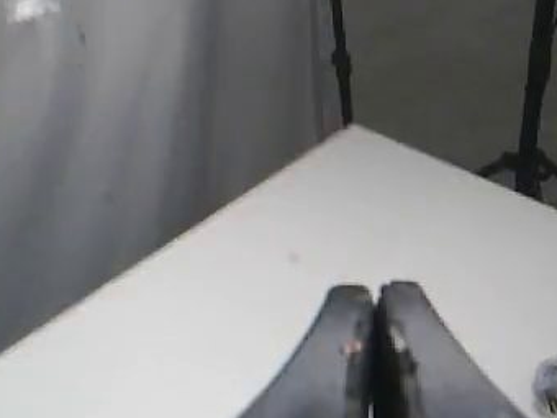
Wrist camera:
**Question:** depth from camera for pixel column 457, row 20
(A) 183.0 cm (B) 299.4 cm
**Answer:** B

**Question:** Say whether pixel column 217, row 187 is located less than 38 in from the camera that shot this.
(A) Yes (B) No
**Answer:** B

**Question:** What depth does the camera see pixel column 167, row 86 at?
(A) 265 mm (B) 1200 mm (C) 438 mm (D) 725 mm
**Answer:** B

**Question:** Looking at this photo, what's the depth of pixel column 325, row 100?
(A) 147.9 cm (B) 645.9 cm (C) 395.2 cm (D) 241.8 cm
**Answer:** A

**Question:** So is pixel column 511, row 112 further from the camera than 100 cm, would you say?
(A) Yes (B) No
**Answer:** A

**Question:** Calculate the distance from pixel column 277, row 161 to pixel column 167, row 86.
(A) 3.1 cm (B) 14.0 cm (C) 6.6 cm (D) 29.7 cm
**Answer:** D

